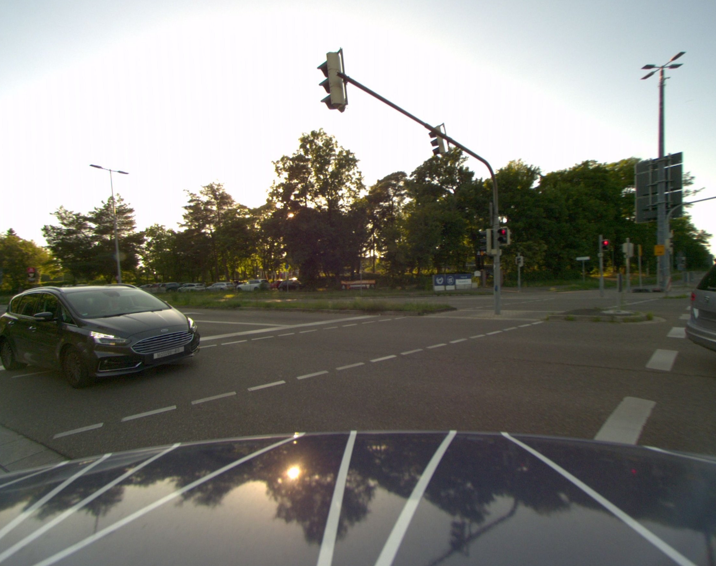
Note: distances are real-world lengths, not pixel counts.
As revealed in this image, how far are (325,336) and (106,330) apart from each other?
15.9ft

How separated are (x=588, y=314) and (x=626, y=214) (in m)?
50.6

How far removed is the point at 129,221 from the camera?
147 ft

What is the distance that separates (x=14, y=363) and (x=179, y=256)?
65090 mm

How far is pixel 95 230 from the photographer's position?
40817mm

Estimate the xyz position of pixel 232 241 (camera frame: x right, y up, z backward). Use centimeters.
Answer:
(-2211, 734, -5163)

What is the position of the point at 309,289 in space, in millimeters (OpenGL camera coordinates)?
(-5861, -820, -34880)

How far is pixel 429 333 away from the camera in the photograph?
828 centimetres

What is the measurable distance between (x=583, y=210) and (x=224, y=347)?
4497 cm

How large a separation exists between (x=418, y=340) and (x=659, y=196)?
22.7m

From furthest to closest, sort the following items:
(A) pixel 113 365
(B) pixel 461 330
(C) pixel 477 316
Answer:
(C) pixel 477 316
(B) pixel 461 330
(A) pixel 113 365

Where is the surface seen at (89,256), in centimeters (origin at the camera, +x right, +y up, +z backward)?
(-3804, 380, -4116)

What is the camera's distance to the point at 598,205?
39.8 meters

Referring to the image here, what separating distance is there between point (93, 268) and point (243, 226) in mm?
22157

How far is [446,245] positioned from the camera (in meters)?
32.4

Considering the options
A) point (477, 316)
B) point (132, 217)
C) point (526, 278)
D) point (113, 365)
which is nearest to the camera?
point (113, 365)

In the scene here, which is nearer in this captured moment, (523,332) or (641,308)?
(641,308)

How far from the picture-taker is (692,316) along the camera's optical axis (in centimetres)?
372

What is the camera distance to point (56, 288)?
2614 inches

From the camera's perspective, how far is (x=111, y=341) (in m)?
4.47

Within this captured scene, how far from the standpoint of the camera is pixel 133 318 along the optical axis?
5517 mm

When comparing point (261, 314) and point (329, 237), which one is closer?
point (261, 314)

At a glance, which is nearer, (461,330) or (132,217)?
(461,330)
